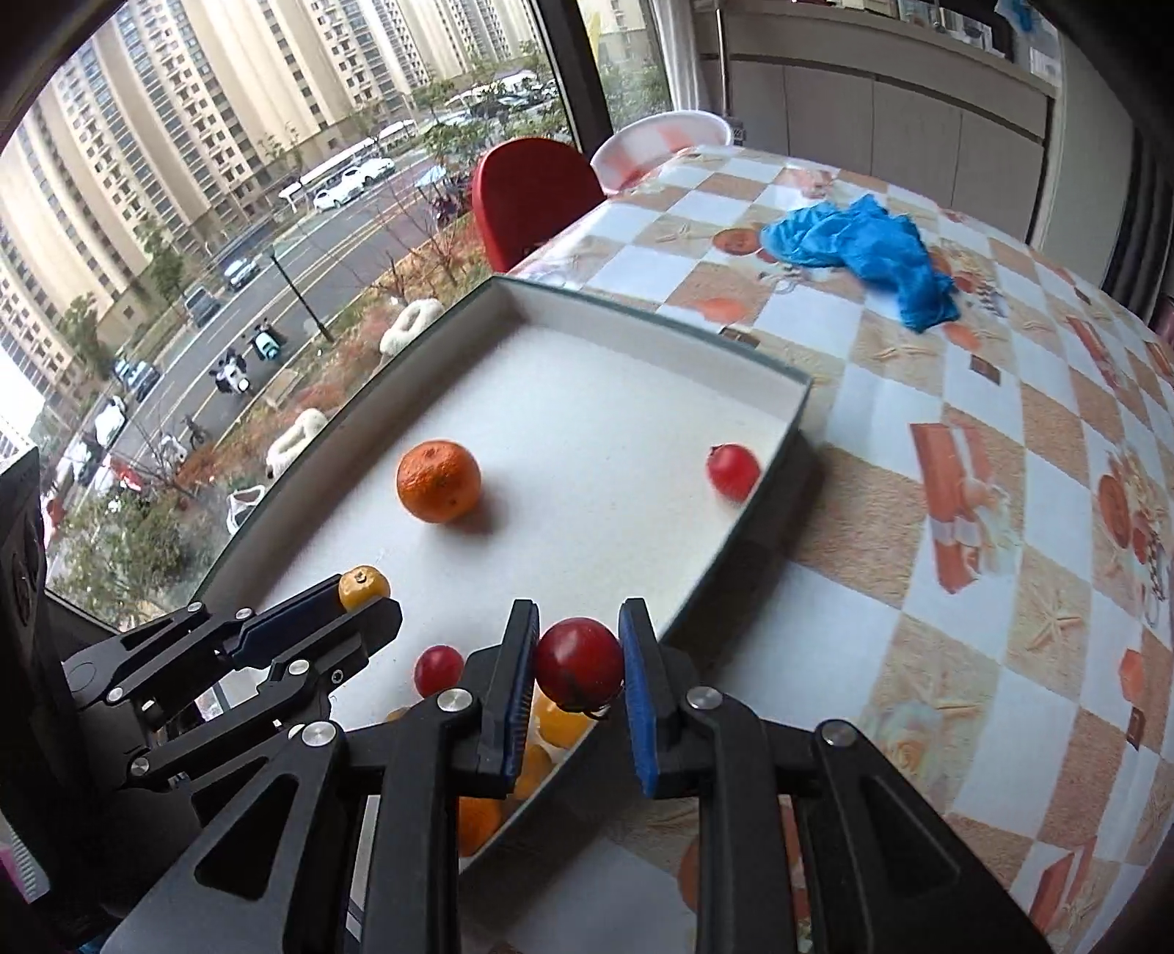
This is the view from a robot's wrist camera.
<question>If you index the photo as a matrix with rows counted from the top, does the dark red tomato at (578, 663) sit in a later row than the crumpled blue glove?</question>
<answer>yes</answer>
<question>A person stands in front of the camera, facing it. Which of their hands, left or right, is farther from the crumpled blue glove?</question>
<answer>right</answer>
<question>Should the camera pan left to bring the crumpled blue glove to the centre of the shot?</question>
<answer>no</answer>
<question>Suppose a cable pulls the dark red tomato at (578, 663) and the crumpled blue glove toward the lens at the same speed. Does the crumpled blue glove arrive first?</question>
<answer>no</answer>
